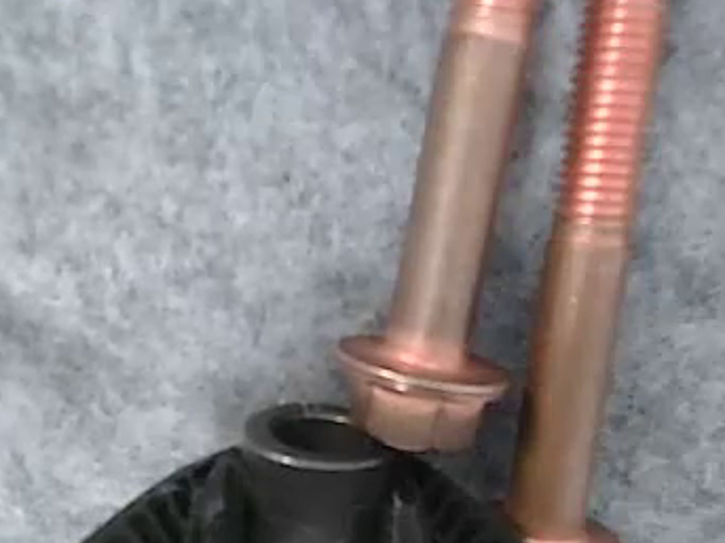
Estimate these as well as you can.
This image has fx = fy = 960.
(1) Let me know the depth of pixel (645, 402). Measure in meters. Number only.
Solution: 0.133
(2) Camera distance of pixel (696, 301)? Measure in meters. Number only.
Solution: 0.132
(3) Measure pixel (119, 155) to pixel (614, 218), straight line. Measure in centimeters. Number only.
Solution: 6.3
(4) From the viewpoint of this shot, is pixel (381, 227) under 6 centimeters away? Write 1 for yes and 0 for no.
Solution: 0
